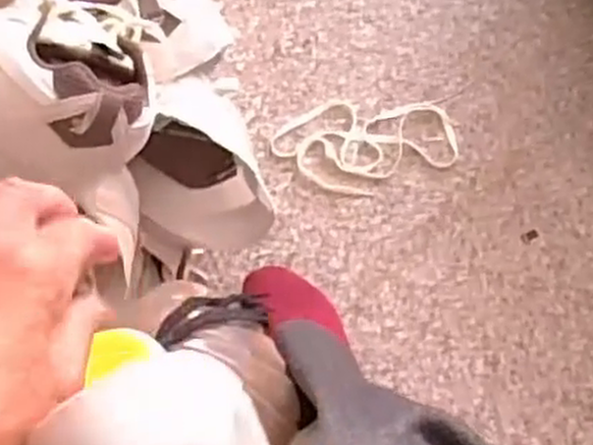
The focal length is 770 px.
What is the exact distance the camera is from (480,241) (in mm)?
875

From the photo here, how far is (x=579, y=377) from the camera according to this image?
805mm

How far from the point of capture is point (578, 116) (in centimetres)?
91.7

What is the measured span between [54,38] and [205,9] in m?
0.166

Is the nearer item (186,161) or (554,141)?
(186,161)

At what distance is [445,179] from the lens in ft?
2.977

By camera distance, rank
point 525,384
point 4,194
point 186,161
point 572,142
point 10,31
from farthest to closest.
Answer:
point 572,142
point 525,384
point 186,161
point 10,31
point 4,194

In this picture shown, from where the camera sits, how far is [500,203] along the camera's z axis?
2.911ft

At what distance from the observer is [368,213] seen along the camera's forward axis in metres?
0.901

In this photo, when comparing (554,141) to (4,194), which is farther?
(554,141)

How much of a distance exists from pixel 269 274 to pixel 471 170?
0.271 meters

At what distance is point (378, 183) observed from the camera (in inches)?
36.02

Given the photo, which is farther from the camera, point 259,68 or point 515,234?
point 259,68

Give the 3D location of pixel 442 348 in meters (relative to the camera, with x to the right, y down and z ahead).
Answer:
(0.158, 0.135, 0.838)

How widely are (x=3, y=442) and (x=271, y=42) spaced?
815 mm

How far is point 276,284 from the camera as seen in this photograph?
839 millimetres

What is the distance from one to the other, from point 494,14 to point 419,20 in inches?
3.89

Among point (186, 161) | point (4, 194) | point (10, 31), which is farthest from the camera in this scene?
point (186, 161)

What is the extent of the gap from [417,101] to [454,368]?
1.085 ft

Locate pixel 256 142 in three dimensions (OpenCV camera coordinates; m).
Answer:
(-0.049, -0.099, 0.960)

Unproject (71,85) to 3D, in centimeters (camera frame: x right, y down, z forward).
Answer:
(-14.0, -8.6, 48.8)

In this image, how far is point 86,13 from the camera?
1.851 feet

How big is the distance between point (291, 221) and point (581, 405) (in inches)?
14.74
